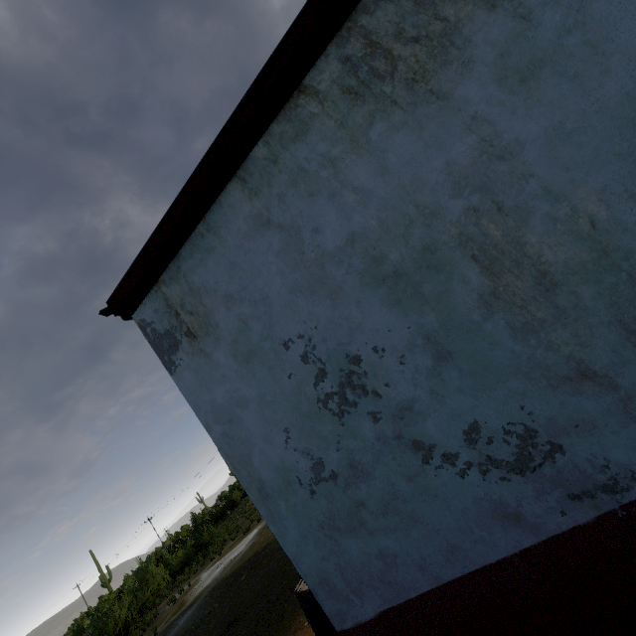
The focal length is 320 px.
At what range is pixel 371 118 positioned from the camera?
2045 mm

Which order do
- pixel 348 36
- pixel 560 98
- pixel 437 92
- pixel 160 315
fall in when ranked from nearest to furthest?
1. pixel 560 98
2. pixel 437 92
3. pixel 348 36
4. pixel 160 315

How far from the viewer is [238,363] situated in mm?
2613

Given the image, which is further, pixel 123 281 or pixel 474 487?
pixel 123 281

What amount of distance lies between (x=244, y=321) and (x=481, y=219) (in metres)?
1.79

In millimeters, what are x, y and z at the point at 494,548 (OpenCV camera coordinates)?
(1074, 1401, 1937)

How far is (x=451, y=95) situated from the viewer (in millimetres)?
1853

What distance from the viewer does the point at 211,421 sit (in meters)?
2.78

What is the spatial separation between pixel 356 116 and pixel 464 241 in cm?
108

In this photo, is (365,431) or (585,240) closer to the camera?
(585,240)

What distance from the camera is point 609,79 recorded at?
1.57 metres

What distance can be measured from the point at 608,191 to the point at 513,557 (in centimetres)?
211

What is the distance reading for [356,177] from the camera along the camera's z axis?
211cm

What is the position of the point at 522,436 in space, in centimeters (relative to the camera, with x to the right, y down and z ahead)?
(118, 68, 183)

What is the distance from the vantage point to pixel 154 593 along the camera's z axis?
2020 cm

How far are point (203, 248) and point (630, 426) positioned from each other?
118 inches

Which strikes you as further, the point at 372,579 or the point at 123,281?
the point at 123,281

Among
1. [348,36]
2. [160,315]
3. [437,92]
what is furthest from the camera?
[160,315]

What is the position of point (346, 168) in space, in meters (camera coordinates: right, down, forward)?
(0.19, -1.00, 2.13)

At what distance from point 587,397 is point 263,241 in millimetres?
2235

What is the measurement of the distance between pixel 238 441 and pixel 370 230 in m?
1.99

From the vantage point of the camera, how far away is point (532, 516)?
1843 mm

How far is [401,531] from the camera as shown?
216cm
